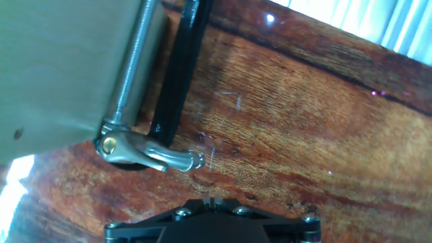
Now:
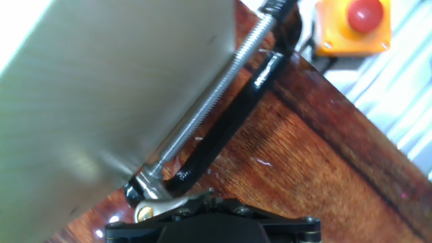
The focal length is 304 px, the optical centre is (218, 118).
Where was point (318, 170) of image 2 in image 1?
[279, 79]
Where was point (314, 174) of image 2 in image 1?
[276, 84]
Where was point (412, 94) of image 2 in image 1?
out of view
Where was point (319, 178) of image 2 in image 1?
[282, 86]
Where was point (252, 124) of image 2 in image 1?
[205, 62]
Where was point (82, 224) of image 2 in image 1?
[88, 214]
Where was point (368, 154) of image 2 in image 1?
[318, 46]
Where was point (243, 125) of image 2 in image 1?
[197, 66]
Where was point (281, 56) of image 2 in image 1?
out of view
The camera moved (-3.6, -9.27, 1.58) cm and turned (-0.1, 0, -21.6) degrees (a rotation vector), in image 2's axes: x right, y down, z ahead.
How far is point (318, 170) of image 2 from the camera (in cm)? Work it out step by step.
Match in image 1: (279, 79)
Lens distortion: small
Without the rotation = (279, 79) rotated by (0.1, 0, 21.6) degrees = (289, 104)
Shift in y = 104 - 170 = -66 px
Pixels from centre = 104 - 118 = -14 px
Depth = (focal length · move down - pixels from centre · move ahead) / shift = (304 · (-9.27) - (-14) · 1.58) / (-66) = (-2818.08 - (-22.12)) / (-66) = -2795.96 / (-66) = 42.4 cm
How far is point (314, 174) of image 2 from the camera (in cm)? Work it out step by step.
Match in image 1: (276, 84)
Lens distortion: small
Without the rotation = (276, 84) rotated by (0.1, 0, 21.6) degrees = (285, 107)
Shift in y = 107 - 174 = -67 px
Pixels from centre = 107 - 118 = -11 px
Depth = (focal length · move down - pixels from centre · move ahead) / shift = (304 · (-9.27) - (-11) · 1.58) / (-67) = (-2818.08 - (-17.38)) / (-67) = -2800.7 / (-67) = 41.8 cm
